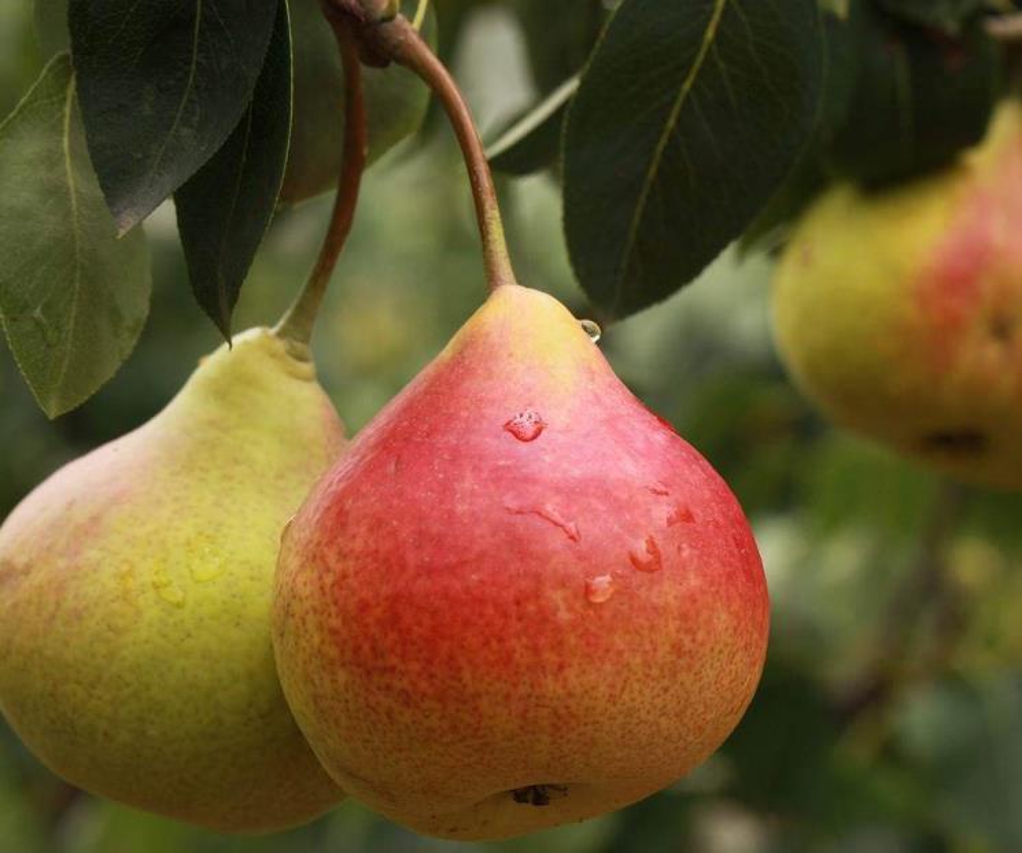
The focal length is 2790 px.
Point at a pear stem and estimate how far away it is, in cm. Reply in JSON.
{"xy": [465, 133], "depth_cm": 43.7}
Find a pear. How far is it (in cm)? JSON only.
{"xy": [516, 593], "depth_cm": 39.4}
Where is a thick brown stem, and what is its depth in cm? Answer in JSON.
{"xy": [345, 187], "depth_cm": 47.3}
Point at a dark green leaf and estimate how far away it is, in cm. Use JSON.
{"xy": [912, 99], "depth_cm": 59.0}
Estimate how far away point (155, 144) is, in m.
0.428
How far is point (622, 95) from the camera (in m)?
0.477
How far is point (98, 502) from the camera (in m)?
0.447
